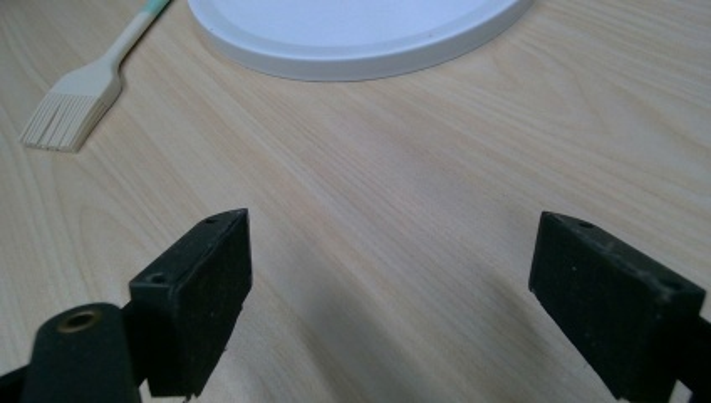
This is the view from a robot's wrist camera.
**Question:** I want to know how far the spot at pixel (x=260, y=172) is from the camera. Answer in a sentence.
**Answer:** The estimated depth of the spot at pixel (x=260, y=172) from the camera is 14.8 cm.

**Question:** Is the spot at pixel (x=136, y=51) further back in the scene than the spot at pixel (x=482, y=370)?
**Answer:** yes

**Question:** Identify whichever of the spot at pixel (x=114, y=293) and the spot at pixel (x=292, y=42) lies farther from the camera. Answer in a sentence.
**Answer:** Out of the spot at pixel (x=114, y=293) and the spot at pixel (x=292, y=42), the one further from the camera is the spot at pixel (x=292, y=42).

**Question:** Estimate the camera's range to the spot at pixel (x=341, y=230). Answer in a sentence.
**Answer:** The spot at pixel (x=341, y=230) appears at a camera distance of 13.1 cm.

**Question:** Checking: how far is the spot at pixel (x=654, y=68) from my camera right now? Answer in a sentence.
**Answer:** The depth of the spot at pixel (x=654, y=68) is 15.0 cm.

**Question:** How far is the spot at pixel (x=260, y=172) to the spot at pixel (x=292, y=42)? Answer in a sentence.
**Answer:** Taking depth into account, the spot at pixel (x=260, y=172) and the spot at pixel (x=292, y=42) are 6.8 cm apart.

